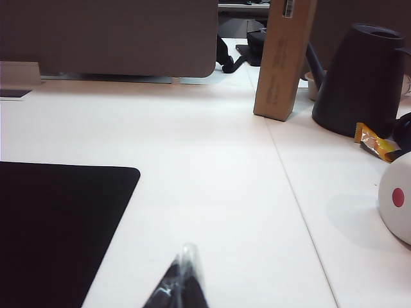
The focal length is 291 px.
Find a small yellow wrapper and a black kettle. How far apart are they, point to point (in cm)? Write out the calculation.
Small yellow wrapper: at (375, 141), depth ≈ 48.0 cm
Black kettle: at (360, 77), depth ≈ 48.6 cm
Difference in the image plane ≈ 10.9 cm
Depth difference = 48.6 - 48.0 = 0.6 cm
Straight-line distance = √(difference in the image plane² + depth difference²) = √(10.9² + 0.6²) = 10.9 cm
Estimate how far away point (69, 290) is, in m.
0.24
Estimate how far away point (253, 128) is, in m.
0.54
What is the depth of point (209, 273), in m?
0.27
